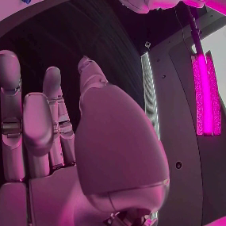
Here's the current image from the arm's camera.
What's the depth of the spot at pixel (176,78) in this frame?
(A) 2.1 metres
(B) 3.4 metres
(A)
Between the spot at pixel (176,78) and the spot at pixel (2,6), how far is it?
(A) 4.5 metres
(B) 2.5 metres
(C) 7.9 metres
(B)
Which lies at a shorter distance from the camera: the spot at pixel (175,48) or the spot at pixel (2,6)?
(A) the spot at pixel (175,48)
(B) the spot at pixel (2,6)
(B)
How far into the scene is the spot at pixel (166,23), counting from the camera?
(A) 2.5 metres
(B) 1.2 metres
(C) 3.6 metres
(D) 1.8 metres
(A)
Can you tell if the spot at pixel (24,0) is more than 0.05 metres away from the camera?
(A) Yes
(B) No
(A)
